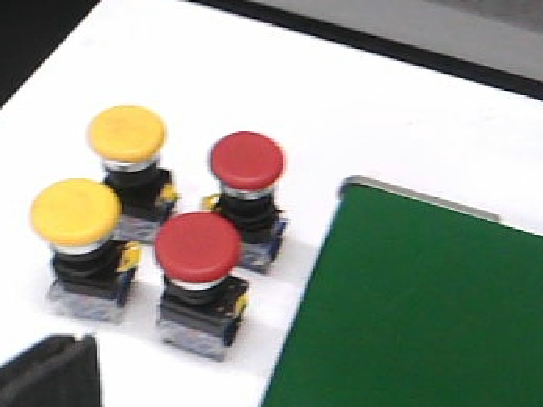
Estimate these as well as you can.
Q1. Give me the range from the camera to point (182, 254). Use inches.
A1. 13.4 in

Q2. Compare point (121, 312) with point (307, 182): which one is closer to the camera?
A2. point (121, 312)

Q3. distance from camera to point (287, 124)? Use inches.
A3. 19.8 in

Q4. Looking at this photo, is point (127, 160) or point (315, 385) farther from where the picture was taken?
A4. point (127, 160)

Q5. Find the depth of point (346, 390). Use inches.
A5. 12.1 in

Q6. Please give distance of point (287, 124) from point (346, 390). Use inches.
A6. 9.2 in

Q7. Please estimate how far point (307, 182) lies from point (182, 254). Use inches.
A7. 5.8 in

